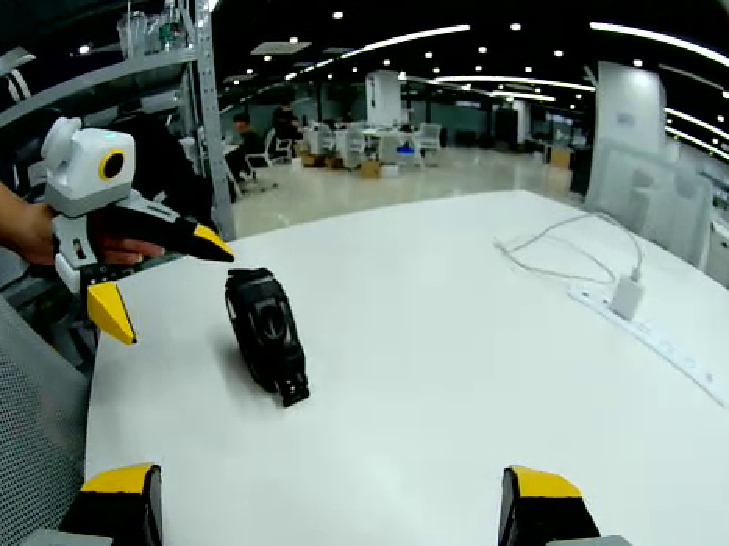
- How far away from the viewer does the point at x=83, y=401 sit?
A) 358 mm B) 227 mm
- B)
- depth of the point at x=564, y=287
A) 413 mm B) 658 mm C) 1049 mm D) 1672 mm
- A)
- Report the point-to-point distance between the point at x=303, y=169 and the point at x=506, y=197.
A) 2498 mm B) 9580 mm C) 6120 mm D) 3910 mm
- D)
- Range to the point at x=511, y=331?
A) 325 mm B) 157 mm C) 76 mm D) 671 mm
- A)
- Report the depth value at the point at x=303, y=169.
A) 4376 mm B) 2296 mm C) 1205 mm D) 632 mm
- A)
- I need to know which of the point at x=506, y=197 and the point at x=74, y=426 is farther from the camera.
A) the point at x=506, y=197 B) the point at x=74, y=426
- A)
- How far back from the lens is the point at x=394, y=534?
A) 147 mm B) 70 mm C) 33 mm
- A)
